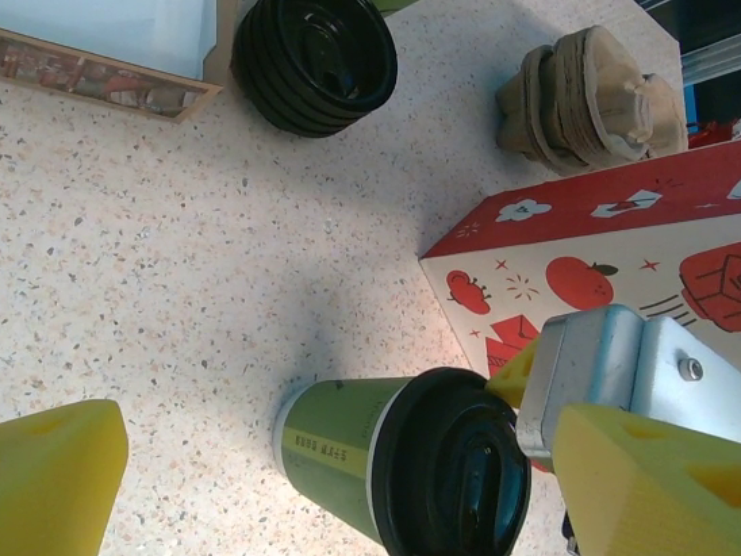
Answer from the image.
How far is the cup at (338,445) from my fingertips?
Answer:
Approximately 15.7 cm.
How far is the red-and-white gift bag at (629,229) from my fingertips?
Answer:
Approximately 24.6 cm.
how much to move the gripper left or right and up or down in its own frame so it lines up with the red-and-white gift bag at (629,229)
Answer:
15.4 cm to the right, then 5.1 cm down.
